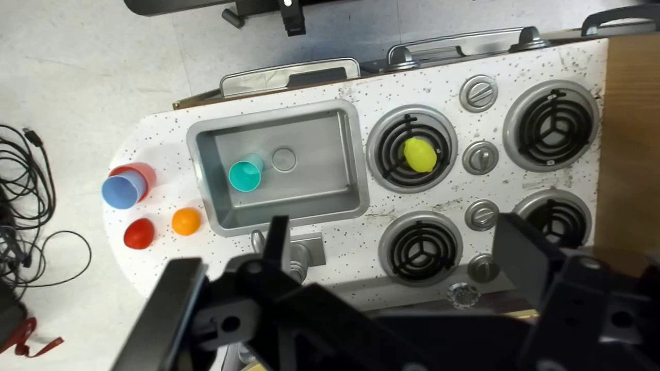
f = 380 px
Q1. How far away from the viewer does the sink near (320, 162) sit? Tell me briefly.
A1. About 24.8 inches.

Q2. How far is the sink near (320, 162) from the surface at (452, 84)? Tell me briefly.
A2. I get 9.3 inches.

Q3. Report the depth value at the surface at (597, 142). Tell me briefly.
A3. 21.8 inches from the camera.

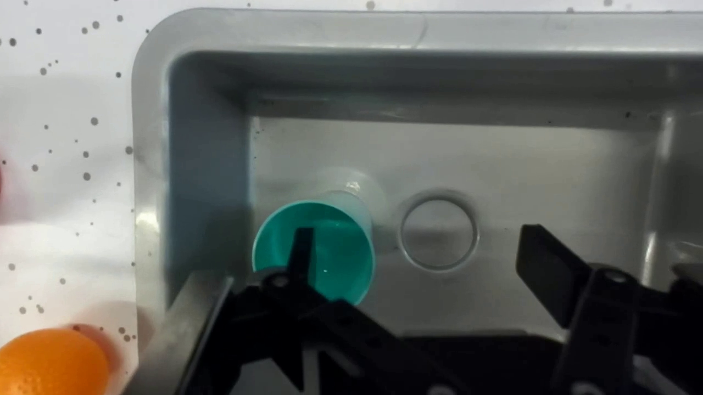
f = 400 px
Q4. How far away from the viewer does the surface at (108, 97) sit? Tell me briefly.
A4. About 6.2 inches.

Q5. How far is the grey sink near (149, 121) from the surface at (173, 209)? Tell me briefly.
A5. I get 1.4 inches.

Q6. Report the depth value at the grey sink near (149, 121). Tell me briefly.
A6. 6.1 inches from the camera.

